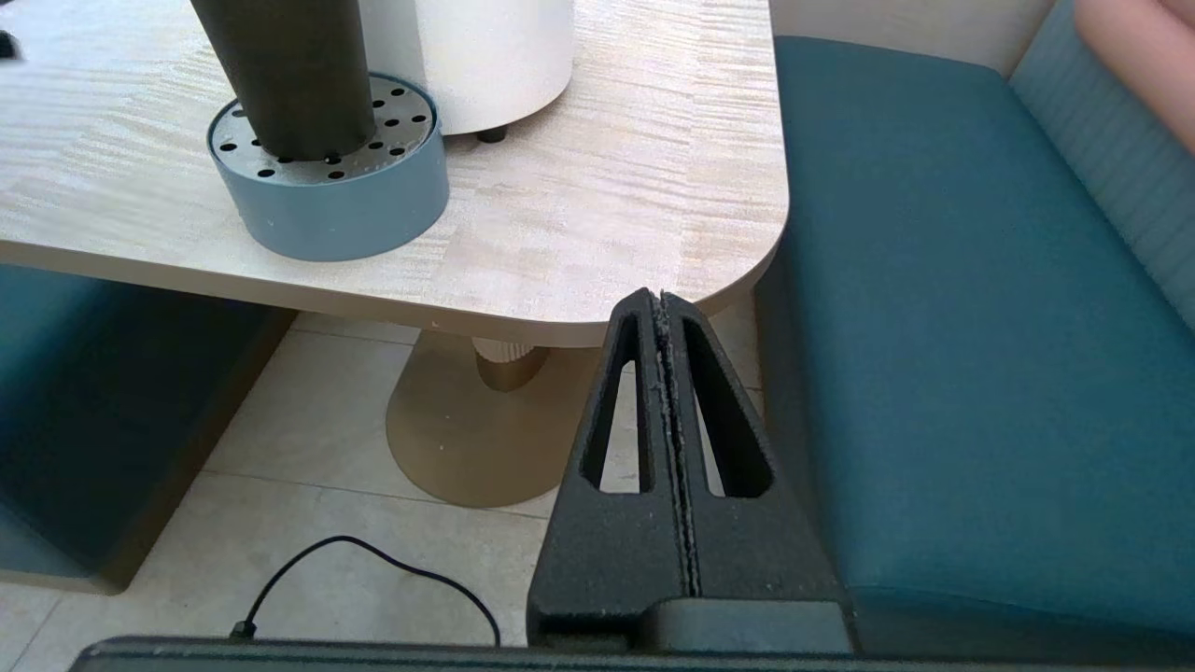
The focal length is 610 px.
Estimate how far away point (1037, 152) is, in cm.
98.5
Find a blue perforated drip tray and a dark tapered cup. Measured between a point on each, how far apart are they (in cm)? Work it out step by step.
Blue perforated drip tray: at (346, 210), depth: about 30.8 cm
Dark tapered cup: at (284, 75), depth: about 27.8 cm
Gap across the image: about 5.9 cm
Depth gap = 30.8 - 27.8 = 3.0 cm
Total distance = sqrt(gap across the image^2 + depth gap^2) = sqrt(5.9^2 + 3.0^2) = 6.6 cm
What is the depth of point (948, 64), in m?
1.178
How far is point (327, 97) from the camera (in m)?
0.295
